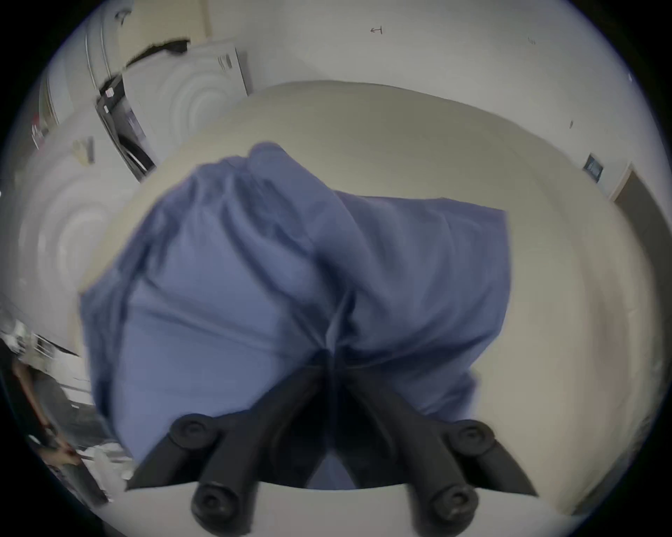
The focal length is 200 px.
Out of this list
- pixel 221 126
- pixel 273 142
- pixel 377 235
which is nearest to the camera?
pixel 377 235

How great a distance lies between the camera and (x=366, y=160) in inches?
8.08

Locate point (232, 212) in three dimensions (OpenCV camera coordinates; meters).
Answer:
(-0.096, -0.052, 0.162)

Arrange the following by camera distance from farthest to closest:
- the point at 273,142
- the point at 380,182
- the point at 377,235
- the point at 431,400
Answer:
the point at 273,142
the point at 380,182
the point at 377,235
the point at 431,400

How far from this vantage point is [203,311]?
13.4 cm

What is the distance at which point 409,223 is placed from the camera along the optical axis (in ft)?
0.49

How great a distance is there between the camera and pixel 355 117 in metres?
0.29

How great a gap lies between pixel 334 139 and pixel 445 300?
245 mm

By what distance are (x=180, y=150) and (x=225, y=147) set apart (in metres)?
0.21

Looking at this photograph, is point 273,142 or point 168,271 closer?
point 168,271

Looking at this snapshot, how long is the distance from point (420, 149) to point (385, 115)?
0.500ft

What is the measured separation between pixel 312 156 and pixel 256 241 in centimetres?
13.9

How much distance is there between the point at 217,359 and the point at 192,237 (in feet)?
0.38

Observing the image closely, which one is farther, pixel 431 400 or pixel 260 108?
pixel 260 108

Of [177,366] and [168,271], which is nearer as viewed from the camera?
[177,366]

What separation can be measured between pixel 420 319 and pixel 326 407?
0.08m

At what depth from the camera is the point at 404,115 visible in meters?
0.29

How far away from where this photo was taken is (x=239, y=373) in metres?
0.12

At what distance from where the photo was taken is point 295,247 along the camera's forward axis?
143 mm

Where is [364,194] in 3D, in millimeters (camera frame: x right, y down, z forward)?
(26, -70, 176)

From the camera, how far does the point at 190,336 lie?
0.13 m

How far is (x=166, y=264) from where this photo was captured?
15.1 cm

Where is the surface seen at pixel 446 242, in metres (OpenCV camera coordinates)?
(0.089, -0.022, 0.143)
